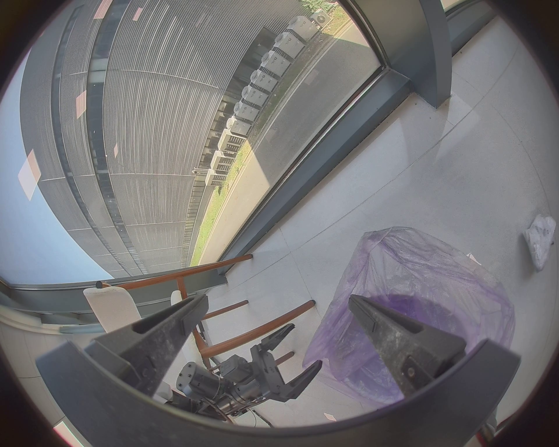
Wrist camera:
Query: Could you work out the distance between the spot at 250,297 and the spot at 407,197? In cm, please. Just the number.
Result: 85.6
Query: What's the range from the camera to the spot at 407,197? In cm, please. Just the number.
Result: 27.0
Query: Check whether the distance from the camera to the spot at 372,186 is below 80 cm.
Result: Yes.
